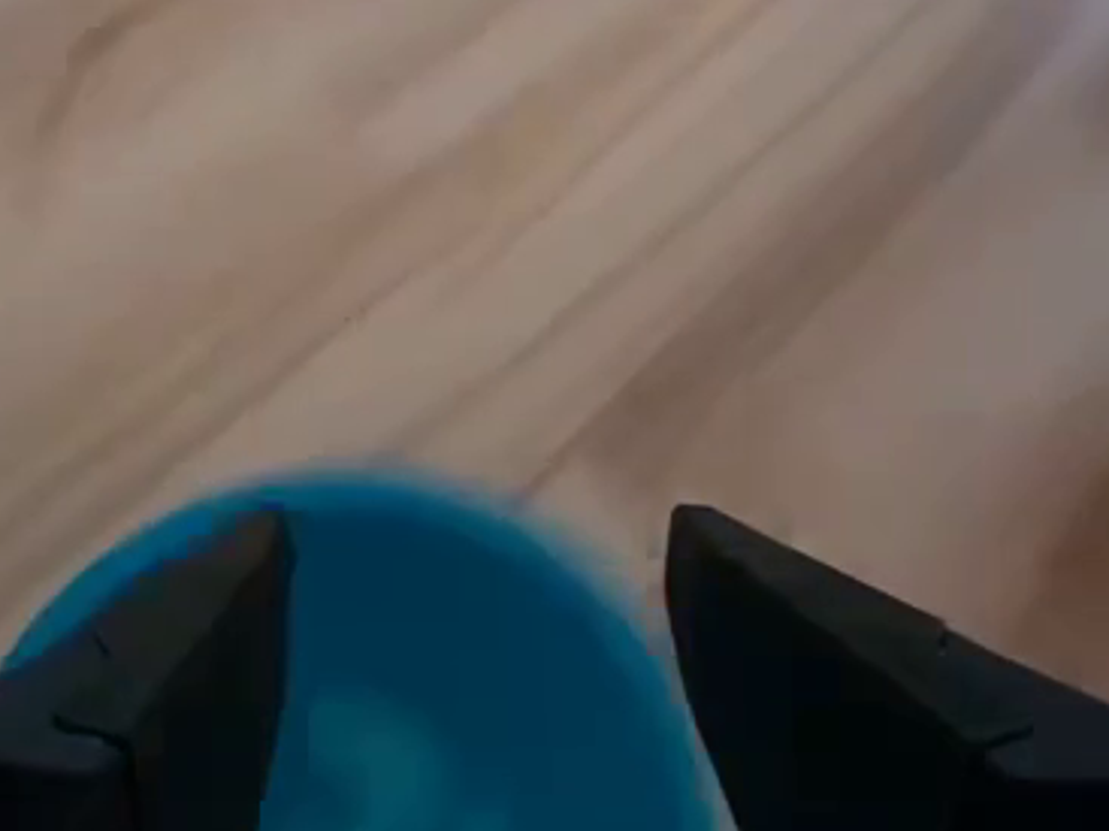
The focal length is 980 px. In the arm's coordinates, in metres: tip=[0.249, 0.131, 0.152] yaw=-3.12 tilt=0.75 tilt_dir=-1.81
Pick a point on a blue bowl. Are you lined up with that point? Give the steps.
Blue bowl: pixel (406, 714)
Spot straight below the gripper: (314, 671)
Error right in the picture ≈ 0.024 m
Error up in the picture ≈ -0.011 m
Picture right, in the arm's axes = (cos(yaw), sin(yaw)) = (cos(-3.12), sin(-3.12)) = (-1.000, -0.022)
Picture up, in the arm's axes = (-sin(yaw), cos(yaw)) = (0.022, -1.000)
Move = error right · picture right + error up · picture up = 0.024 · (-1.000, -0.022) + (-0.011) · (0.022, -1.000) = (-0.024, 0.010) m
Target = tip + move = (0.249, 0.131) + (-0.024, 0.010) = (0.225, 0.141) m
Distance to move = √((-0.024)² + 0.010²) = 0.026 m
Lined up (within 0.02 m)? 0.026 ≥ 0.02, so no
